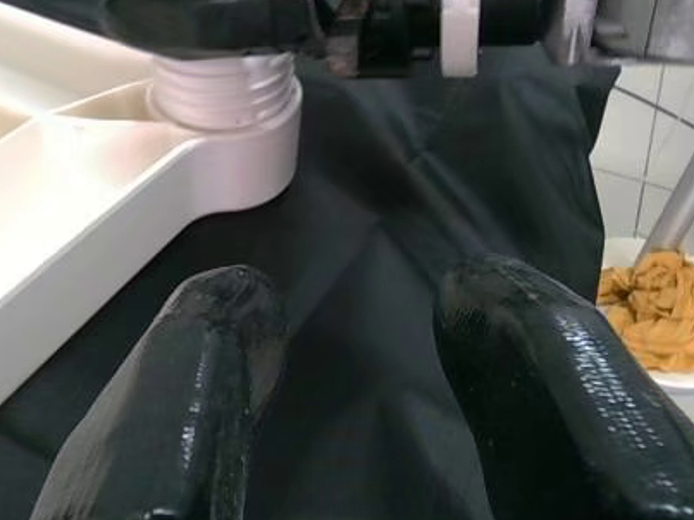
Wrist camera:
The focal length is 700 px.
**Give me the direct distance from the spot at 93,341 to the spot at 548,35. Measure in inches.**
6.5 in

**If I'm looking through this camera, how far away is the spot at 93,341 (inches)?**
8.4 in

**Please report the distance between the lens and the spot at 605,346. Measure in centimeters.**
7.2 cm

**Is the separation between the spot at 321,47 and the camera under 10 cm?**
Nope

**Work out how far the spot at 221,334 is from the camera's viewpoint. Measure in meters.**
0.075 m

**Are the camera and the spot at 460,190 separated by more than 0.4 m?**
Nope

